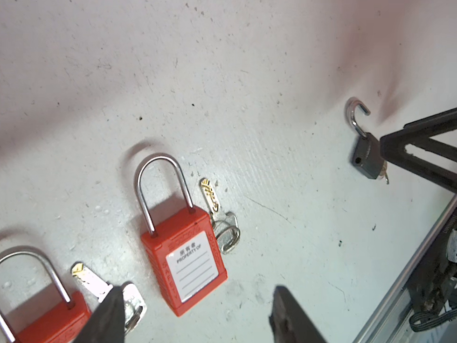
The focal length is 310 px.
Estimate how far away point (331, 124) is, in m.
0.268
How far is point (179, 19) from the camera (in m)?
0.191
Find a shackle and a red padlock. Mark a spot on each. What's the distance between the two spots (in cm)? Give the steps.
Shackle: at (31, 251), depth ≈ 14.8 cm
Red padlock: at (181, 243), depth ≈ 17.7 cm
Gap in the image plane ≈ 7.0 cm
Depth gap = 17.7 - 14.8 = 2.9 cm
Total distance = √(gap in the image plane² + depth gap²) = √(7.0² + 2.9²) = 7.6 cm
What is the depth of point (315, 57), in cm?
25.3
